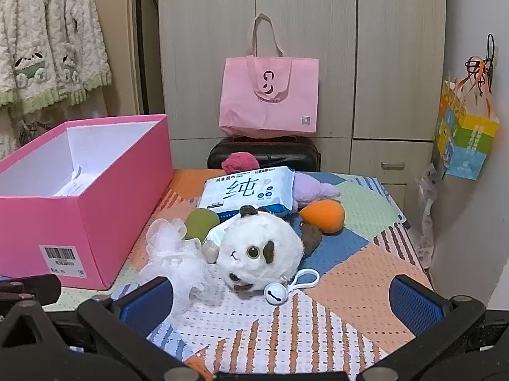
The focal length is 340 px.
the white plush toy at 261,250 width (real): 8cm
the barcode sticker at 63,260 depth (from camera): 28cm
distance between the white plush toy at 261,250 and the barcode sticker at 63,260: 20cm
